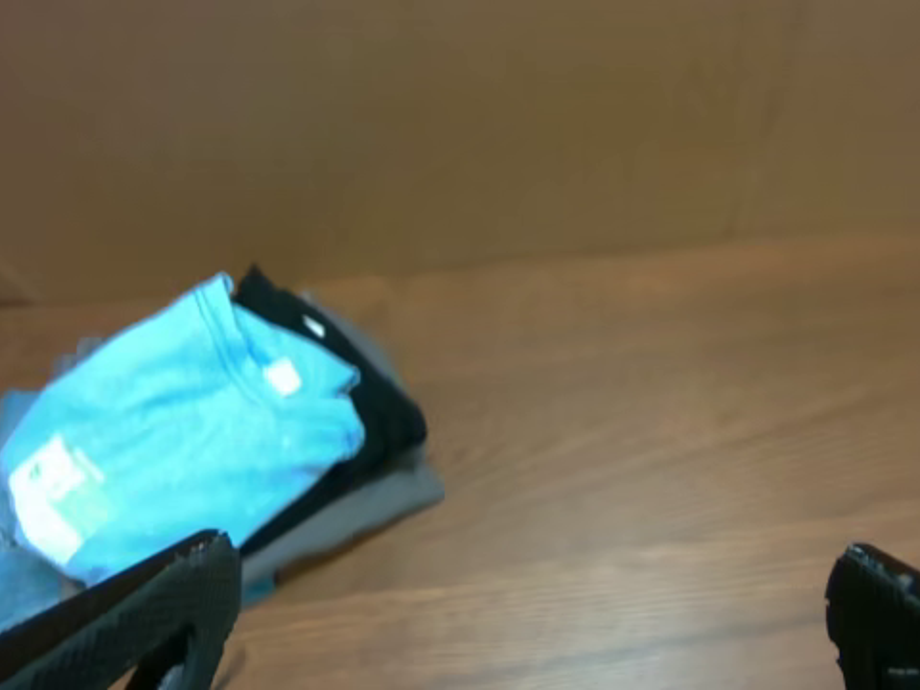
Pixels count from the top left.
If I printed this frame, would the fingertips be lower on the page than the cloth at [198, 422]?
yes

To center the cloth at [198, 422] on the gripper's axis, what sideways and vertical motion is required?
9.9 inches left / 7.0 inches down

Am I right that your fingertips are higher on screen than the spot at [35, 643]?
yes

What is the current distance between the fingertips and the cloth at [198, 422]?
17.2 inches

